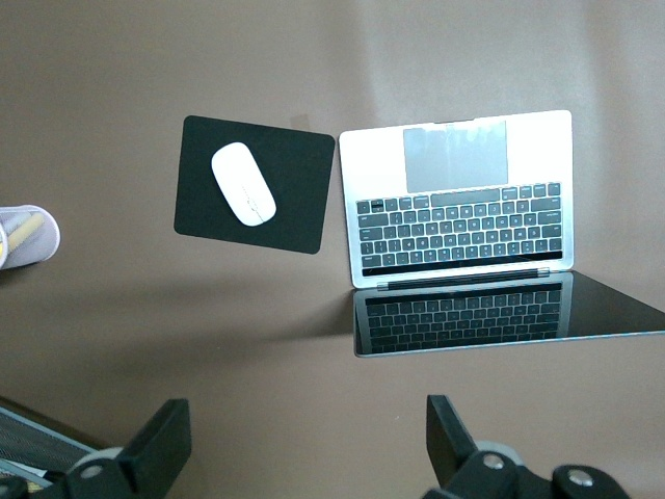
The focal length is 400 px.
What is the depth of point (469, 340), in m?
0.374
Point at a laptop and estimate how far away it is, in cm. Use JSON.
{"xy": [458, 202], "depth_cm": 53.7}
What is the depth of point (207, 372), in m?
0.587
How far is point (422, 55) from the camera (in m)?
0.517
